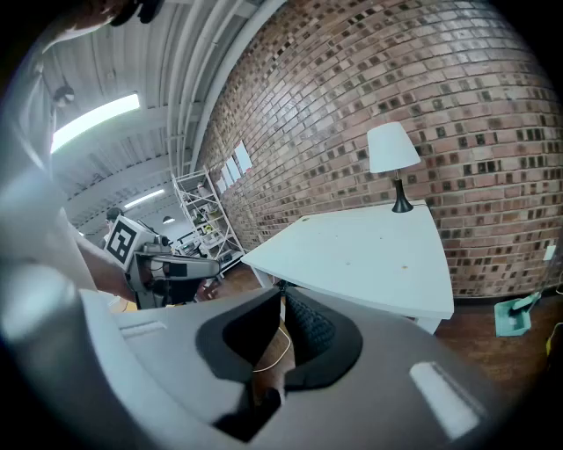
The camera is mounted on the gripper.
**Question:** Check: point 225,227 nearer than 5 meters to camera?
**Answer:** Yes

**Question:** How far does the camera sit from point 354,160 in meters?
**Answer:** 0.64

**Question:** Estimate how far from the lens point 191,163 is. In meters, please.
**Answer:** 2.91

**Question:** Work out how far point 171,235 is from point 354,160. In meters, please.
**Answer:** 5.09

